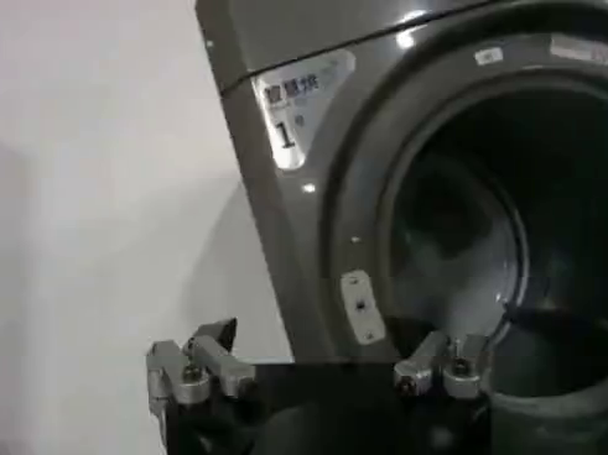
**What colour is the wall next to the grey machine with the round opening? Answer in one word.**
White

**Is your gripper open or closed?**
It is open.

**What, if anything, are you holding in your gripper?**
The gripper doesn't appear to be holding anything.

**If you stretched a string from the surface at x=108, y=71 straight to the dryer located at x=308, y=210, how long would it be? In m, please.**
about 1.034 meters

